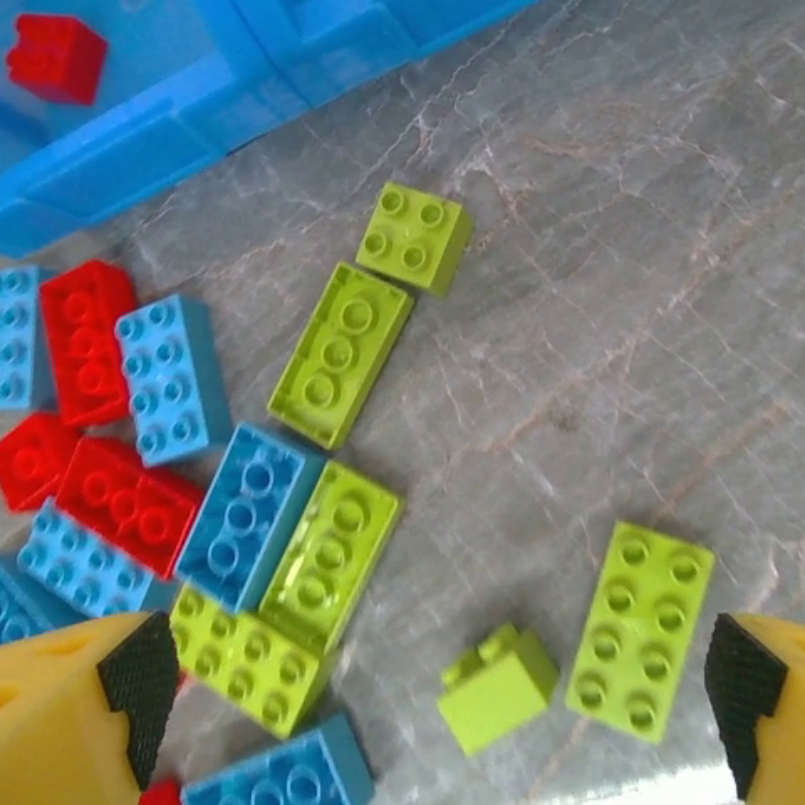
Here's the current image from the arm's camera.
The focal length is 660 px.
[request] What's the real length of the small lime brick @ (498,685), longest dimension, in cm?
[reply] 4 centimeters
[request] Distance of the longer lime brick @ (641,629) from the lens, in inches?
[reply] 8 inches
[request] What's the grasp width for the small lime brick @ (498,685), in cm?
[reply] 3 centimeters
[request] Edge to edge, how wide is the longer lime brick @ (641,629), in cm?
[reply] 3 centimeters
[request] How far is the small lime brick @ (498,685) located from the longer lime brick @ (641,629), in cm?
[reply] 5 centimeters
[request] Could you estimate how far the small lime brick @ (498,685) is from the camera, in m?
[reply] 0.20 meters
